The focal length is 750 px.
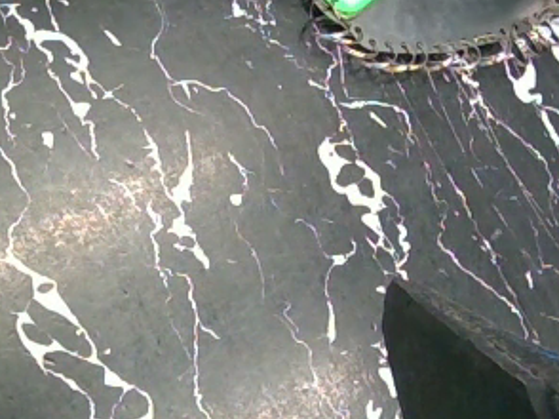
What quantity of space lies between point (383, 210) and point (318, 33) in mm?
97

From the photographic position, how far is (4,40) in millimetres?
323

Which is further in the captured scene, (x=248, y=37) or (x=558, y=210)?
(x=558, y=210)

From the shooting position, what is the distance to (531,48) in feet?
1.46

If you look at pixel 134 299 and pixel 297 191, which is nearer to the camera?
pixel 134 299

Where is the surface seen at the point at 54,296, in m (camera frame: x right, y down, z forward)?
(-0.095, 0.037, 0.307)

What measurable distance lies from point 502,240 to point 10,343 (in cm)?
25.3

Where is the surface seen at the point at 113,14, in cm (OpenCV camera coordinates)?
(-7.9, -9.3, 34.7)

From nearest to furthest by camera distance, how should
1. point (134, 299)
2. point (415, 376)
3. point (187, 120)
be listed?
point (415, 376), point (134, 299), point (187, 120)

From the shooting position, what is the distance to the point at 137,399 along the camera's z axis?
1.021 feet

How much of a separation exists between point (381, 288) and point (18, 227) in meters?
0.17

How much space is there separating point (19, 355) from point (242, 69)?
172mm

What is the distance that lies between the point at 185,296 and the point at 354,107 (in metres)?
0.13

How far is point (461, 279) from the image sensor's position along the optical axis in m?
0.39

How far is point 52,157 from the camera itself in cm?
31.9

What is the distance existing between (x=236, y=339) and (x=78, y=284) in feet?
0.24

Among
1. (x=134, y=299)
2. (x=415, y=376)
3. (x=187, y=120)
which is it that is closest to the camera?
(x=415, y=376)

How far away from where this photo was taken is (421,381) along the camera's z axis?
0.431 ft

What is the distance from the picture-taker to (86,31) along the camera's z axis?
0.34 metres

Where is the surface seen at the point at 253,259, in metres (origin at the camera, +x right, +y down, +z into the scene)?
(-0.012, 0.023, 0.347)

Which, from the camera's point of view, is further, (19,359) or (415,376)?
(19,359)

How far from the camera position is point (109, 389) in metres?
0.31

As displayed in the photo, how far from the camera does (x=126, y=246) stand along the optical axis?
0.32m
